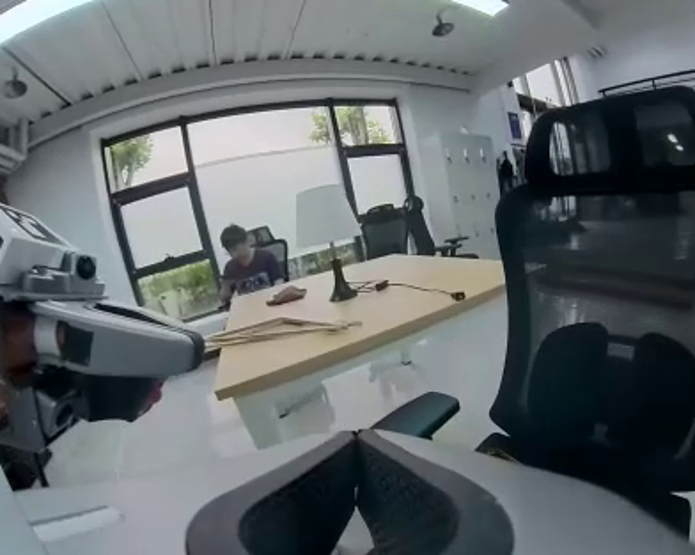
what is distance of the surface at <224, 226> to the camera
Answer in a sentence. I'd say 278 cm.
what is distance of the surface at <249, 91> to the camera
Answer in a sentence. I'd say 247 cm.
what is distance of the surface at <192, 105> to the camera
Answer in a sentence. I'd say 234 cm.
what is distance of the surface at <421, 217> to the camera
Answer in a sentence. I'd say 259 cm.
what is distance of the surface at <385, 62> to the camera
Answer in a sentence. I'd say 282 cm.
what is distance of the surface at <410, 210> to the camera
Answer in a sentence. I'd say 250 cm.
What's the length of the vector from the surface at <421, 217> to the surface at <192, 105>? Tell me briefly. About 264 cm.
